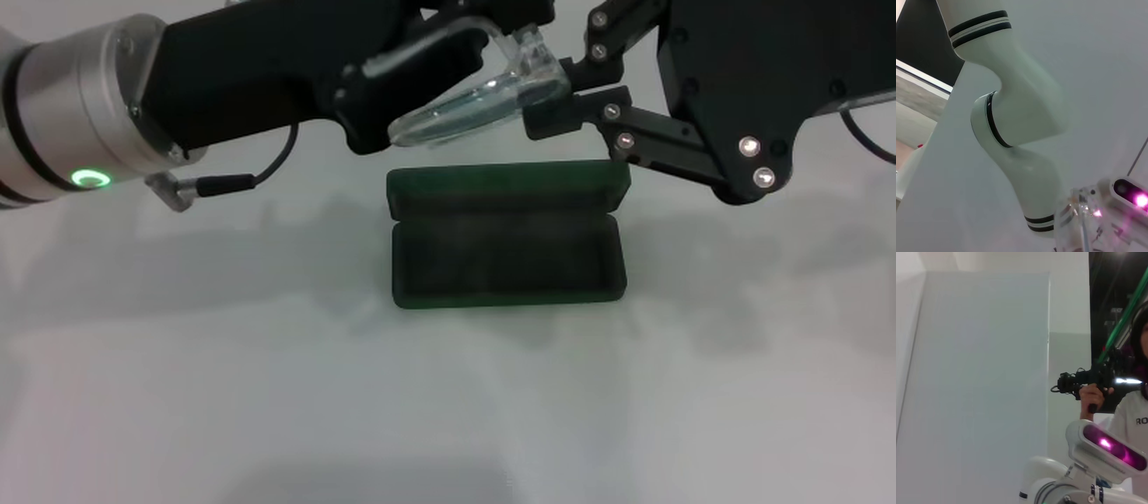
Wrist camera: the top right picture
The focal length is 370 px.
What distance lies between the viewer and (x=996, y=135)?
1.427 ft

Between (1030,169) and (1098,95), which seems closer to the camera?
(1030,169)

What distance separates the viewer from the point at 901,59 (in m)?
6.078

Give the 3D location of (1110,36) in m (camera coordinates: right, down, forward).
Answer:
(0.167, -0.170, 0.728)

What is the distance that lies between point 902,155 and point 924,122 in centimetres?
136.0

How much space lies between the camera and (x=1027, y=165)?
459 millimetres

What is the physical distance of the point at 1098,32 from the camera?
732 mm

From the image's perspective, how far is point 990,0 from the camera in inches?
15.67

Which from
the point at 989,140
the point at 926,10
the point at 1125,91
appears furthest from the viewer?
the point at 926,10

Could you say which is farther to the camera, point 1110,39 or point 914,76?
point 914,76

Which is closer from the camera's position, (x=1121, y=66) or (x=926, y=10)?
(x=1121, y=66)

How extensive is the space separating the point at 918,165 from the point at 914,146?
2899 millimetres

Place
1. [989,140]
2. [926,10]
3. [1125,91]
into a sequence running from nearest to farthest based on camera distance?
[989,140] < [1125,91] < [926,10]

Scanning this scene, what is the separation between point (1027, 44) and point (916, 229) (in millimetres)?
458

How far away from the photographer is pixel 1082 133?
740 millimetres

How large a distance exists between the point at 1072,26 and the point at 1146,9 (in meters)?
0.136

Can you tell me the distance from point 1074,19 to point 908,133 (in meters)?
3.397

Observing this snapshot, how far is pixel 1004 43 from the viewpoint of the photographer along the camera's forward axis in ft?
1.302

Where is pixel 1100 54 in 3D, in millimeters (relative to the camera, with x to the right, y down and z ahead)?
(151, -138, 732)

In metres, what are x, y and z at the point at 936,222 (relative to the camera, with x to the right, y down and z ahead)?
(-0.183, 0.206, 0.797)

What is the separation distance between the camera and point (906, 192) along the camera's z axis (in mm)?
813

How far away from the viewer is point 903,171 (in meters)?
2.057

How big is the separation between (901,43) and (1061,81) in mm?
5866
